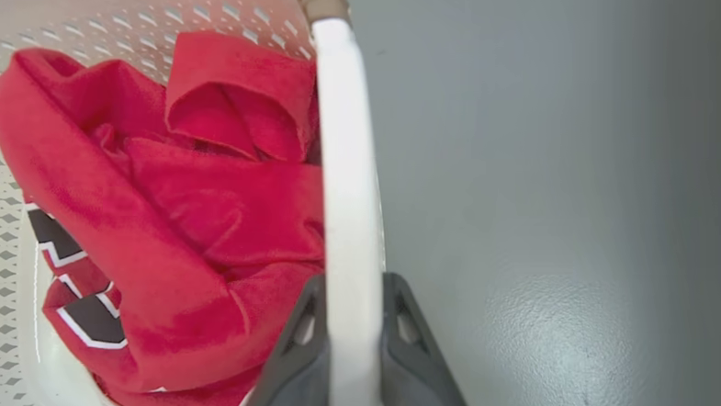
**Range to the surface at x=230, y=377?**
0.173 m

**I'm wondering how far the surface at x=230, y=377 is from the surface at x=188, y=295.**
0.039 m

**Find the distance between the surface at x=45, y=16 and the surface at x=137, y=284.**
0.119 m

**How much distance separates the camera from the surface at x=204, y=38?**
0.178 m

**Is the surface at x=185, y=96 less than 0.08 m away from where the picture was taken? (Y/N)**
N

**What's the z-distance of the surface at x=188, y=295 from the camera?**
0.164 m

